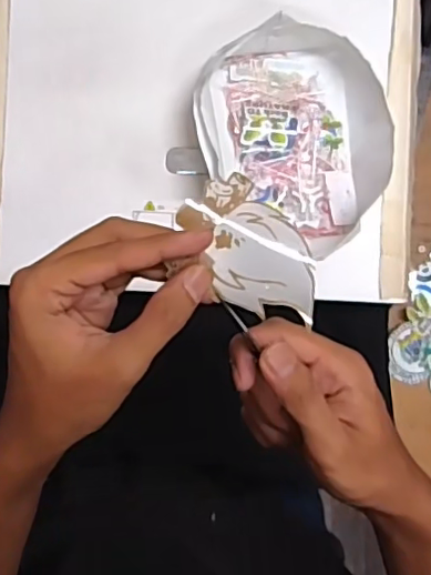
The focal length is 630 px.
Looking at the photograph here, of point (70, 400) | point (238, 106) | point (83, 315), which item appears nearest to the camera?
point (70, 400)

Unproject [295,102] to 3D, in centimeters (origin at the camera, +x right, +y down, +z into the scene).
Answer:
(6.8, -16.5, 57.9)

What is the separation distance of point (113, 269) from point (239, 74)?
0.34 meters

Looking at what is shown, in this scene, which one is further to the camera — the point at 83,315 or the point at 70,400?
the point at 83,315

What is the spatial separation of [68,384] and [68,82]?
35.5cm

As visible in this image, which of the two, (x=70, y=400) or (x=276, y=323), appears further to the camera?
(x=276, y=323)

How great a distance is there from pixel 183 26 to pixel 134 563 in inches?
17.97

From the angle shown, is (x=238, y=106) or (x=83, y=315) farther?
(x=238, y=106)

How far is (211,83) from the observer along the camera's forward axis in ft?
1.87

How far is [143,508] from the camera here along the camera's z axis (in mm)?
500

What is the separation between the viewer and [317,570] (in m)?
0.45

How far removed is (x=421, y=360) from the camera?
75.8cm

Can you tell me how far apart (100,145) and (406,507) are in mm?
385

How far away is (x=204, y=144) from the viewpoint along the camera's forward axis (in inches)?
20.86

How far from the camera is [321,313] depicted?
668 mm

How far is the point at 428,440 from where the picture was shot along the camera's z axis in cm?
76.7

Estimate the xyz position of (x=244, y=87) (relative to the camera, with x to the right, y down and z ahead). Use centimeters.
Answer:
(2.3, -17.9, 57.3)

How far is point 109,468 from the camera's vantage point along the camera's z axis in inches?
24.08

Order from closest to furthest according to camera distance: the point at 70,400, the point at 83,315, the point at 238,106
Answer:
the point at 70,400 → the point at 83,315 → the point at 238,106

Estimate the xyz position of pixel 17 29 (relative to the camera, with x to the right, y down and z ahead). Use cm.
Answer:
(-18.4, -23.8, 55.7)

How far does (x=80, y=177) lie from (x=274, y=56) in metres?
0.21

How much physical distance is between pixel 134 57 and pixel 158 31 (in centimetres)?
3.3

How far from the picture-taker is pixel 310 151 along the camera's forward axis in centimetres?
57.6
